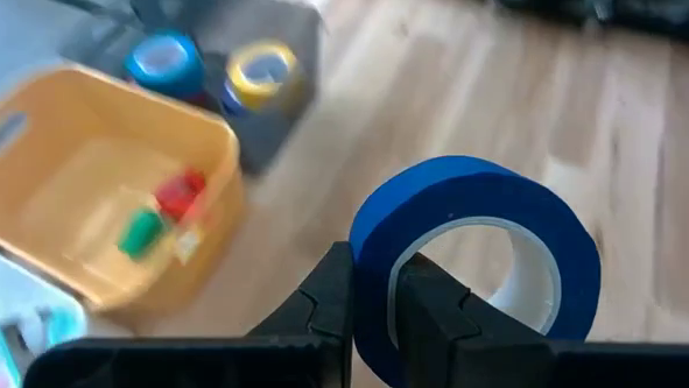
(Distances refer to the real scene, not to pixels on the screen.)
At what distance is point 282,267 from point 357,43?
0.883 feet

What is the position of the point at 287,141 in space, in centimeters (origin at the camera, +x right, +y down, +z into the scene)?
(-5.5, -5.0, 36.0)

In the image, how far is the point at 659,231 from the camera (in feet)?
1.004

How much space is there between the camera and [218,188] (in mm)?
244

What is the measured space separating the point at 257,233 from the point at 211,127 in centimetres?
9.3

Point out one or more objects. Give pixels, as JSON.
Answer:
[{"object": "blue ring-shaped tape roll", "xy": [473, 263]}]

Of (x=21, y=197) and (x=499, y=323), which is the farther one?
(x=21, y=197)

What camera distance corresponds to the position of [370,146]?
1.167 ft

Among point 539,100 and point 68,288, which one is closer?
point 68,288

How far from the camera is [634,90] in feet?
1.257

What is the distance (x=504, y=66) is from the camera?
40.4 centimetres

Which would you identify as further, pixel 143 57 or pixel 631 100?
pixel 631 100

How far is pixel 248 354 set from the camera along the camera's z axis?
34mm

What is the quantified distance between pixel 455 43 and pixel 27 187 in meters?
0.440

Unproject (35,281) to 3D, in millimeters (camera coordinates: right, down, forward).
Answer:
(-214, 61, 253)

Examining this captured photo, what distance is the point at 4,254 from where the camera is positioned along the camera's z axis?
0.852ft

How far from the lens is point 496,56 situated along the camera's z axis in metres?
0.412

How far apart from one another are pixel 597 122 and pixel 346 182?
248 millimetres
